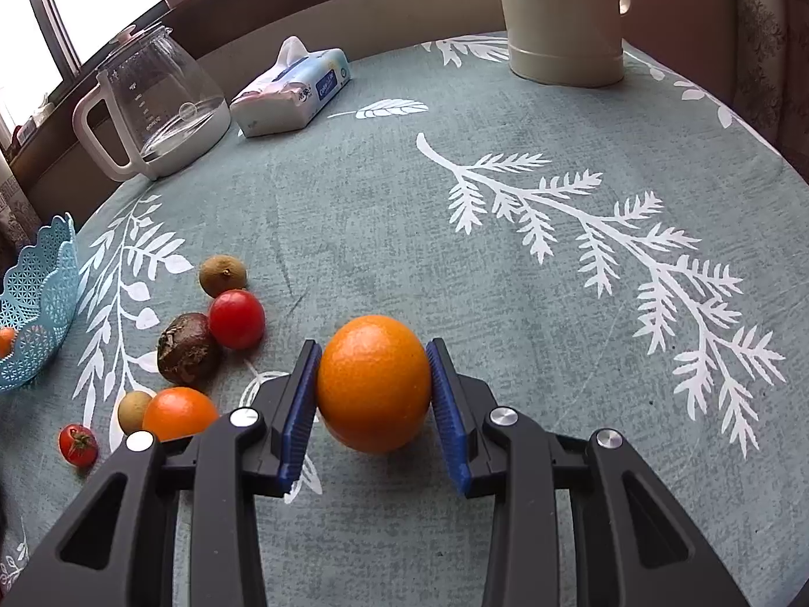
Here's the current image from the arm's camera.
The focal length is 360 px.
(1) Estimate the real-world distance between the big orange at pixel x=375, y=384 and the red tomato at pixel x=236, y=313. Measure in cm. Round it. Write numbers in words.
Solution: Nine centimetres.
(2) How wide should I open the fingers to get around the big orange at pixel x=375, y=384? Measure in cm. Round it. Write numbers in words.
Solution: Three centimetres.
